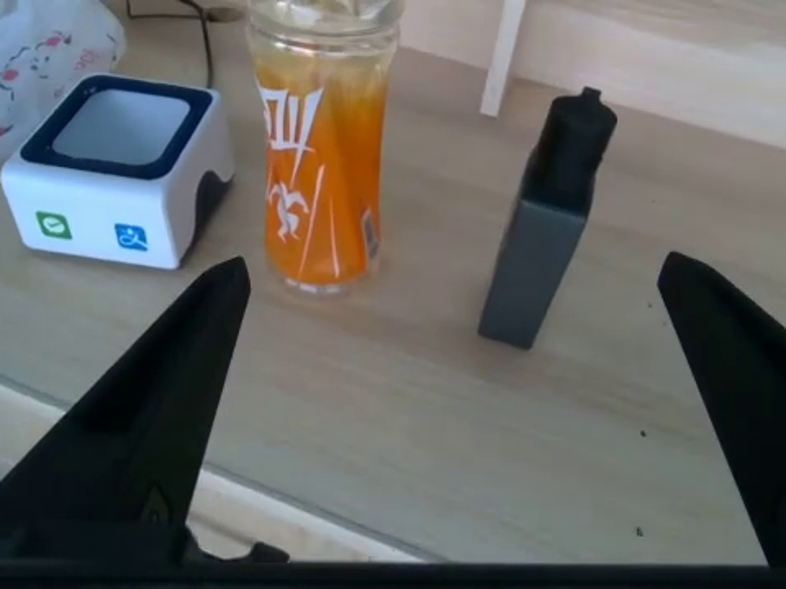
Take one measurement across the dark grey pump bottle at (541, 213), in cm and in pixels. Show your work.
True size ≈ 3.2 cm
Edge pixels: (514, 205), (583, 227)
Size in the image = sqrt((583 - 514)^2 + (227 - 205)^2) = 72 px
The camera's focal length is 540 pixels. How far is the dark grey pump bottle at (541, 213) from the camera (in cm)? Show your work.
Depth = focal length * true size / size in the image = 540 * 3.2 / 72 = 24.0 cm
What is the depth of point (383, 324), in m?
0.334
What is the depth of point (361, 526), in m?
0.256
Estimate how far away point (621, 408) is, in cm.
31.4
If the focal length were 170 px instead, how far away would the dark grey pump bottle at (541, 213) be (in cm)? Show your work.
Depth = focal length * true size / size in the image = 170 * 3.2 / 72 = 7.6 cm
